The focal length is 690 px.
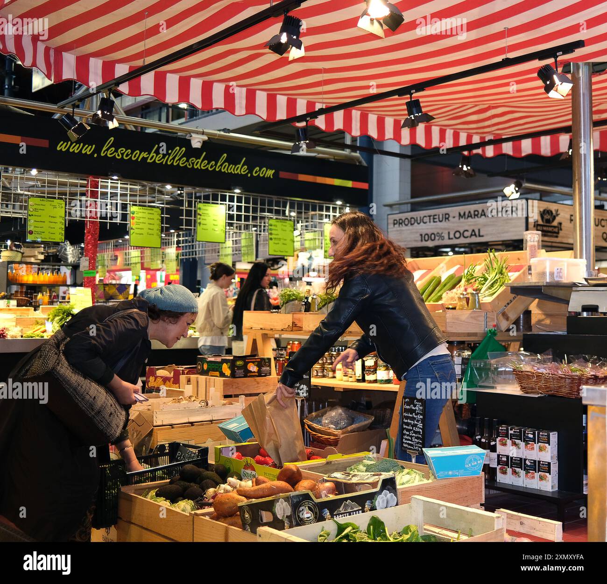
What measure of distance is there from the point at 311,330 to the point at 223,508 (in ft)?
9.67

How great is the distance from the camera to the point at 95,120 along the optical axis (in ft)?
20.7

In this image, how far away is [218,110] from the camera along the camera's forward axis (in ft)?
54.5

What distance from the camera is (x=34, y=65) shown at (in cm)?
554

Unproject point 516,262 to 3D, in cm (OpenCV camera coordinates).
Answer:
(180, -25, 583)

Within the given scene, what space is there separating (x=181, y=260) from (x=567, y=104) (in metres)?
13.8

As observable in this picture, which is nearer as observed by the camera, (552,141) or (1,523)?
(1,523)

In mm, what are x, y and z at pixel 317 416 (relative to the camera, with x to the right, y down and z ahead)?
(105, 915, 5070)

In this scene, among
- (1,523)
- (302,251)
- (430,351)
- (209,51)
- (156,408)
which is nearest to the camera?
(1,523)

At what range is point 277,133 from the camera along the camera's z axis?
7.50 meters

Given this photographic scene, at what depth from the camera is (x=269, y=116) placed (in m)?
6.73

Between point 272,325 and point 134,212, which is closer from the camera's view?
point 272,325

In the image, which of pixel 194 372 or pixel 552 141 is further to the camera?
pixel 552 141

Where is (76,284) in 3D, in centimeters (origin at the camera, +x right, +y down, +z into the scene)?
(-605, -21, 1831)

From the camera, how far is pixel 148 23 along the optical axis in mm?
5164

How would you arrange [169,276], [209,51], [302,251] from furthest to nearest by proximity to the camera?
[169,276], [302,251], [209,51]

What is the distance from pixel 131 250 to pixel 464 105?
39.5 feet

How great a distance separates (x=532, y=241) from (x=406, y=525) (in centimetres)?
348

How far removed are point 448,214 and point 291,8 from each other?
754 cm

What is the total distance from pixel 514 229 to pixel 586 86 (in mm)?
4931

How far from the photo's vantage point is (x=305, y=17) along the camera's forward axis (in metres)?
4.90

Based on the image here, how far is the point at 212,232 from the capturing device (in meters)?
9.12

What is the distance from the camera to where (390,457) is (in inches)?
141
